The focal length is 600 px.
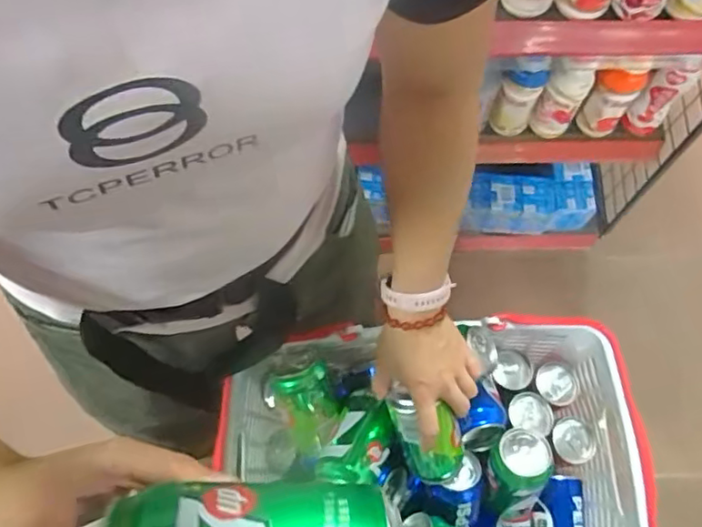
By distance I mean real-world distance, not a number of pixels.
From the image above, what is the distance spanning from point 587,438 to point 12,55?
68.1 centimetres

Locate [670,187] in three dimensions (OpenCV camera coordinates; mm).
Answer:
(909, -212, 1650)

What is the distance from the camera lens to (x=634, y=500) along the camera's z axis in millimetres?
597

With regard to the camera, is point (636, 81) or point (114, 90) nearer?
point (114, 90)

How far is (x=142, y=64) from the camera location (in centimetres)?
22.8

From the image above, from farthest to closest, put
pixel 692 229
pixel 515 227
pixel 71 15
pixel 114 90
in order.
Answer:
pixel 692 229 → pixel 515 227 → pixel 114 90 → pixel 71 15

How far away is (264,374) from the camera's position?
2.395 feet

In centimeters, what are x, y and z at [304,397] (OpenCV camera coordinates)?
(-4.9, 14.6, 64.8)

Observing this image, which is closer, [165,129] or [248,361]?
[165,129]

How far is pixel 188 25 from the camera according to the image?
22.3cm

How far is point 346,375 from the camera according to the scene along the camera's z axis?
0.76 m

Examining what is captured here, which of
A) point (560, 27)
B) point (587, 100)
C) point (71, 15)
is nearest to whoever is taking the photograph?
point (71, 15)

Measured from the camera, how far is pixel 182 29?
0.22 m

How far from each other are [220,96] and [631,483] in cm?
57.9

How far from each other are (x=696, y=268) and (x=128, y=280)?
1.55 meters

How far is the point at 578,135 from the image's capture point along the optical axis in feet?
3.39

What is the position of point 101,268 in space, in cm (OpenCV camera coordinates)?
(-15.5, 0.4, 38.4)

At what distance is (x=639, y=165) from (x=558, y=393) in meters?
0.61

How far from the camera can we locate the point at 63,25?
208 mm

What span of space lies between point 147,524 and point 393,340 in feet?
1.15

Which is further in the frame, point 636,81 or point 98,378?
point 636,81

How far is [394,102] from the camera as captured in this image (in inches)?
17.03

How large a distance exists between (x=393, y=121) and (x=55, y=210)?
0.830 ft
